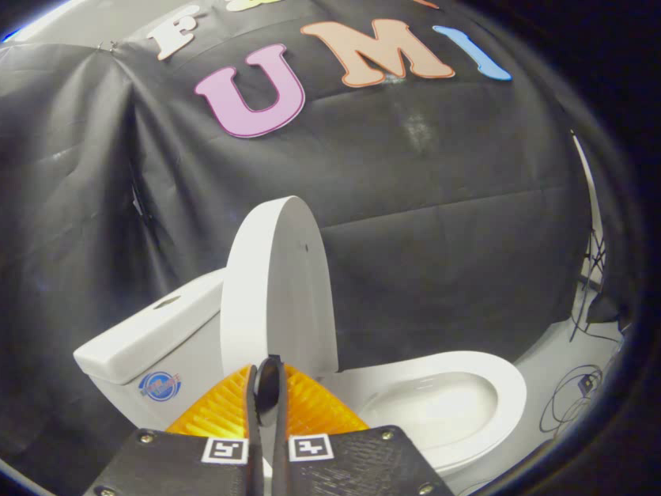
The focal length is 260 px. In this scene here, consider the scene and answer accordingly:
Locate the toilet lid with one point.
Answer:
(277, 284)

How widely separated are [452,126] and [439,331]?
2.075 ft

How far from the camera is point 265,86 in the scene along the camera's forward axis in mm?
602

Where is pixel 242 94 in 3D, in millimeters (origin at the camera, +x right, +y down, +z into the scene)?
(-223, -537, 618)

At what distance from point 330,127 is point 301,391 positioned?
26.75 inches

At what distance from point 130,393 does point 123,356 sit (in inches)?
1.81

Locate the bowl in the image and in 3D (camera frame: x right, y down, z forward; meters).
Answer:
[427, 410], at (0.209, 0.335, 0.374)

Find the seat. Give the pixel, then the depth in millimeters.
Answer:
(467, 370), 374 millimeters

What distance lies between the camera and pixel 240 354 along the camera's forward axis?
0.416 ft

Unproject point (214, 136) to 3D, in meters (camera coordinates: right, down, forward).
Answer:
(-0.325, -0.400, 0.664)

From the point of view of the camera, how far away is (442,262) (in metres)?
0.631

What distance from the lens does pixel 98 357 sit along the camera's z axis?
14.9cm

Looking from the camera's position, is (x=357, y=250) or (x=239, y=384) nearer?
(x=239, y=384)

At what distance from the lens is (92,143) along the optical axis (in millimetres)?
419

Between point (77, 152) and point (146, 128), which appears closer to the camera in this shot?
point (77, 152)

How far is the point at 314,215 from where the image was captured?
2.215ft

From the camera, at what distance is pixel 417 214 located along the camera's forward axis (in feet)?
2.051

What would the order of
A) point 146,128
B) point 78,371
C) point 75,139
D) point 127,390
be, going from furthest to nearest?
point 146,128, point 75,139, point 78,371, point 127,390

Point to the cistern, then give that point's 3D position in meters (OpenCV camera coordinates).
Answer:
(151, 342), at (-0.176, 0.109, 0.198)

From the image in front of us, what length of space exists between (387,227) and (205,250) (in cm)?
50.7

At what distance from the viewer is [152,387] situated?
178mm
